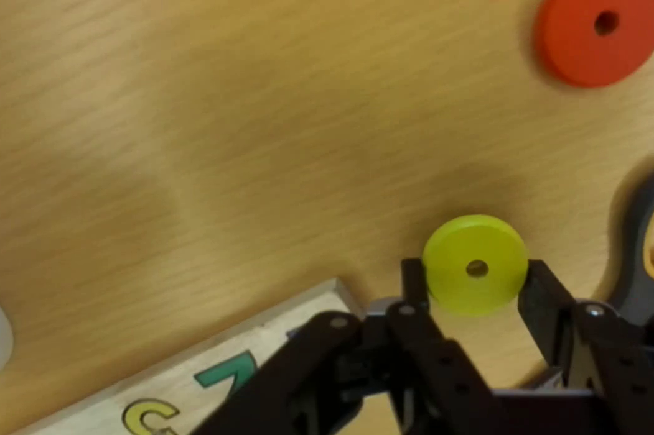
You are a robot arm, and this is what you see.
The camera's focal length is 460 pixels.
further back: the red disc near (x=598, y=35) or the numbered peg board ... The numbered peg board
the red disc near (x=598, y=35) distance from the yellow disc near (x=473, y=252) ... 7.6 centimetres
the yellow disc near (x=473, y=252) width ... 3.5 centimetres
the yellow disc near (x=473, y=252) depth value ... 15.3 centimetres
